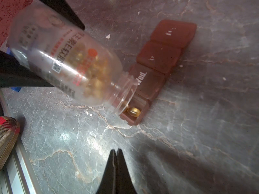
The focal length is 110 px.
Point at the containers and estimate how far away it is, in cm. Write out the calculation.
Pixel: (162, 55)
Edges: (121, 118), (180, 21)
Size in pixels = √((180 - 121)² + (118 - 21)²) = 114 px
Actual size ≈ 11.4 cm
Distance = focal length · actual size / size in pixels = 110 · 11.4 / 114 = 11.0 cm
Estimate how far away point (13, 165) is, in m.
0.189
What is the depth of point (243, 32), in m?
0.108
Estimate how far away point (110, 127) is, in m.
0.136
